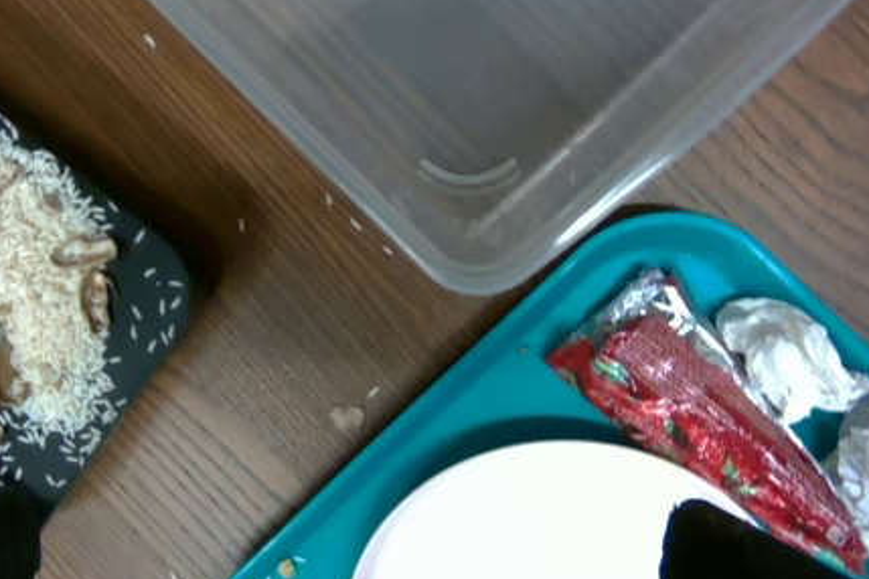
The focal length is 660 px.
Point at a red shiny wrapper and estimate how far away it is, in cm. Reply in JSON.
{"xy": [671, 395], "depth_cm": 24.2}
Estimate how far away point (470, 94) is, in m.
0.27
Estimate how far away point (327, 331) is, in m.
0.29
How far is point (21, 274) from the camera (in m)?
0.30
